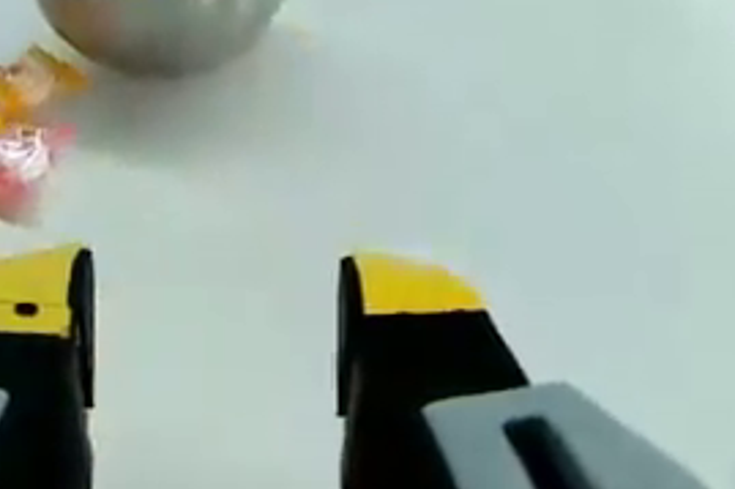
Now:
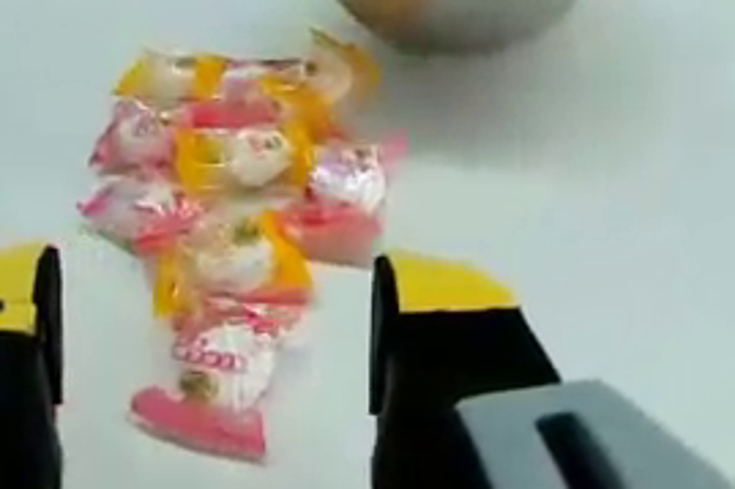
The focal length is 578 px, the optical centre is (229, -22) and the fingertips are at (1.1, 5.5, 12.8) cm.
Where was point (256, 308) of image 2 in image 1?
out of view
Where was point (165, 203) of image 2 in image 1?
out of view
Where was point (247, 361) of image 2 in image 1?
out of view
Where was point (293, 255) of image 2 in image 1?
out of view
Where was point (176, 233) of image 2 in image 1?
out of view
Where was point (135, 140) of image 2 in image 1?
out of view
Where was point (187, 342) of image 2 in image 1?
out of view
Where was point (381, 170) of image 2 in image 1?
[44, 150]
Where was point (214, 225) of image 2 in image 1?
out of view
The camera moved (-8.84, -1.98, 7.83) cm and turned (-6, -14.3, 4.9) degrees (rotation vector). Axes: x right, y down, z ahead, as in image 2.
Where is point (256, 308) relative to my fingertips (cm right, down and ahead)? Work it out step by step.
In image 1: out of view, so can't triangulate
Estimated depth ~ 18.7 cm
Right of the camera ~ 1.0 cm
Down from the camera ~ 12.2 cm
From the fingertips = (right, down, depth) - fingertips = (1.0, 12.2, 18.7) - (1.1, 5.5, 12.8) = (-0.1, 6.7, 5.9) cm
Between the fingers? no
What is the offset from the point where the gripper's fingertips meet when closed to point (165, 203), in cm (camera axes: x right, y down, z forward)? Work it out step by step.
In image 1: out of view, so can't triangulate
Estimated depth ~ 25.3 cm
Right of the camera ~ -3.0 cm
Down from the camera ~ 10.5 cm
From the fingertips = (right, down, depth) - fingertips = (-3.0, 10.5, 25.3) - (1.1, 5.5, 12.8) = (-4.1, 5.0, 12.5) cm
Between the fingers? no
